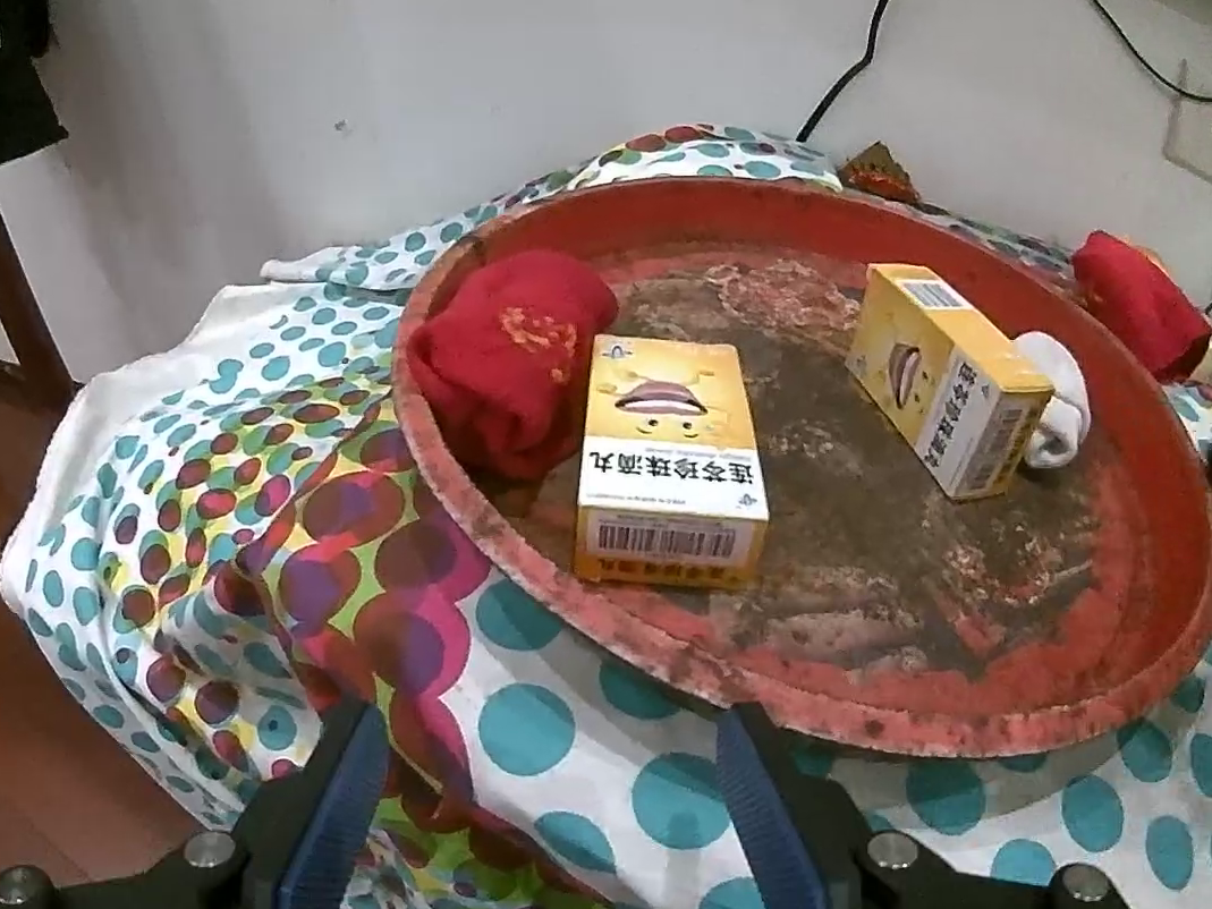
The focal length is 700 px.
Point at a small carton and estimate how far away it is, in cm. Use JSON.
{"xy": [671, 472], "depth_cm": 18.7}
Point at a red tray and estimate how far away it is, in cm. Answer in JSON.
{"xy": [904, 620], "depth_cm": 18.8}
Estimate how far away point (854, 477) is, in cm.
23.1
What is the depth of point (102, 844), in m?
0.712
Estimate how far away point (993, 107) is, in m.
0.371
